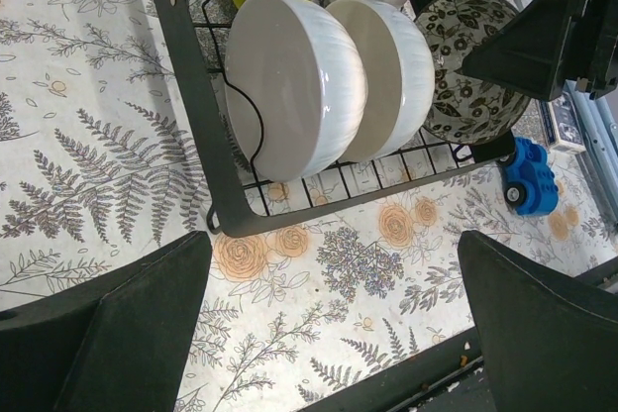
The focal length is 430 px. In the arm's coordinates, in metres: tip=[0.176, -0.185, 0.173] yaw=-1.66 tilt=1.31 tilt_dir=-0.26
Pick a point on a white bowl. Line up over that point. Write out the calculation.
White bowl: pixel (293, 62)
Where the gripper would land: (204, 289)
Error right in the image ≈ 0.007 m
Error up in the image ≈ 0.116 m
Image right, in the arm's axes = (cos(yaw), sin(yaw)) = (cos(-1.66), sin(-1.66)) = (-0.089, -0.996)
Image up, in the arm's axes = (-sin(yaw), cos(yaw)) = (0.996, -0.089)
Move = error right × image right + error up × image up = 0.007 × (-0.089, -0.996) + 0.116 × (0.996, -0.089) = (0.115, -0.017) m
New position = tip + move = (0.176, -0.185) + (0.115, -0.017) = (0.291, -0.202) m
Length of the move = √(0.115² + (-0.017)²) = 0.116 m
Lined up already (within 0.02 m)? 0.116 ≥ 0.02, so no
